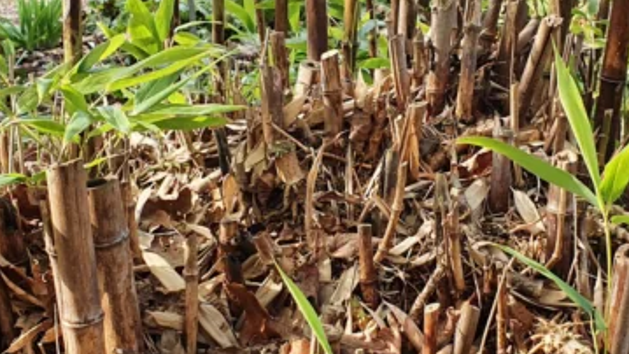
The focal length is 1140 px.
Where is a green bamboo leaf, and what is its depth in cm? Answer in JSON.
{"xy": [535, 165], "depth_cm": 83.2}
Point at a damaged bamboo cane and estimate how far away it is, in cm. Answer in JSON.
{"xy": [77, 295], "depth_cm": 83.7}
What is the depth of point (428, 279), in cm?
100.9
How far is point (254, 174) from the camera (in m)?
1.099
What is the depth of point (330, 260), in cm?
103.6
